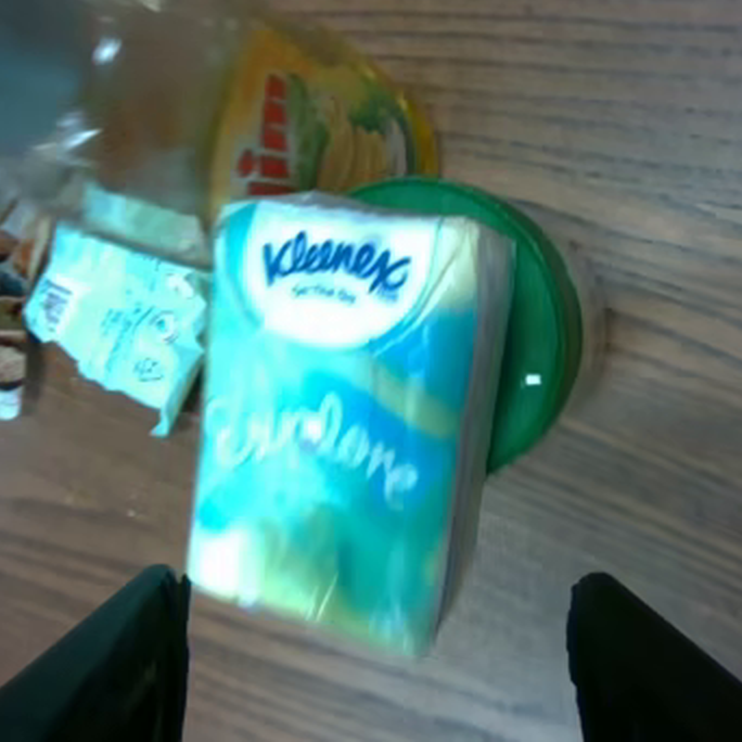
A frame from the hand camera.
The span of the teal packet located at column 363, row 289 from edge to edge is 5.2 centimeters.
